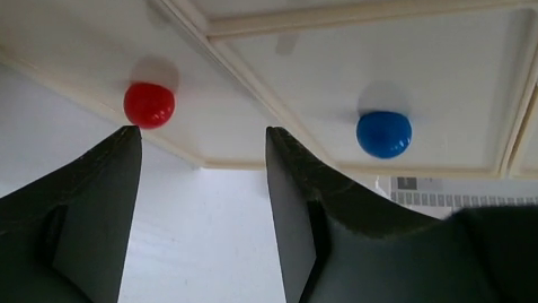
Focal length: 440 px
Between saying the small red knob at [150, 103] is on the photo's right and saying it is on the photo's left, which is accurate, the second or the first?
the second
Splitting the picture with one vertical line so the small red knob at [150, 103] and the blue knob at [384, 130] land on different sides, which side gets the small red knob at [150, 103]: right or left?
left
